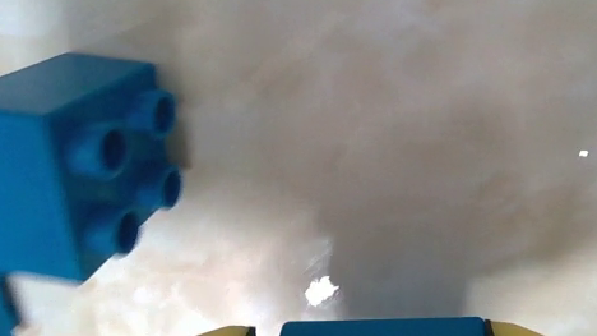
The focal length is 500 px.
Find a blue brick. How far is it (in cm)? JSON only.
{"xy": [60, 138], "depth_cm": 7.6}
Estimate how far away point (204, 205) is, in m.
0.113
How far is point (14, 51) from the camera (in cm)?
10.4
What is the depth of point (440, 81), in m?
0.092
